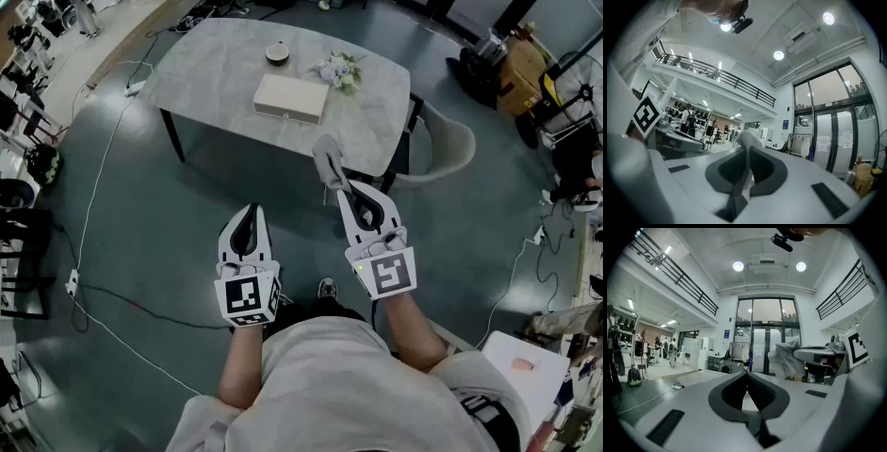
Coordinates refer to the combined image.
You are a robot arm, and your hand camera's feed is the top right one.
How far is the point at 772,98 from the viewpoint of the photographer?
4053 millimetres

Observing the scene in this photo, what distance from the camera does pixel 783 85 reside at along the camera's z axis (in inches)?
149.34

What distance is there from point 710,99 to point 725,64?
2301mm

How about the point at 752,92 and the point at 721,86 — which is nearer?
the point at 721,86

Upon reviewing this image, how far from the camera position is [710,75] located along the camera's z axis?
2.612 m

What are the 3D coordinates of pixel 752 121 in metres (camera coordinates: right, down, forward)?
(0.337, 0.626, 5.529)

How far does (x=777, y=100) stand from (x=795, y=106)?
1.178 meters

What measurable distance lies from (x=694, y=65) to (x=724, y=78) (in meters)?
1.808

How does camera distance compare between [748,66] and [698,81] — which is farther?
[748,66]

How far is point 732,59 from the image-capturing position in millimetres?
3197

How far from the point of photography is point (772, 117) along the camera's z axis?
3650 mm

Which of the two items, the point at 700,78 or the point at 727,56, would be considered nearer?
the point at 700,78

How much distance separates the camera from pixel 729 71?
3.045 metres

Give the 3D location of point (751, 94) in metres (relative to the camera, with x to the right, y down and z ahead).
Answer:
(0.137, -0.992, 3.308)

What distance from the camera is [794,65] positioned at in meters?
2.772

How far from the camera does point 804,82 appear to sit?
2.777 m

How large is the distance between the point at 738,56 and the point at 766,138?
15.866 feet
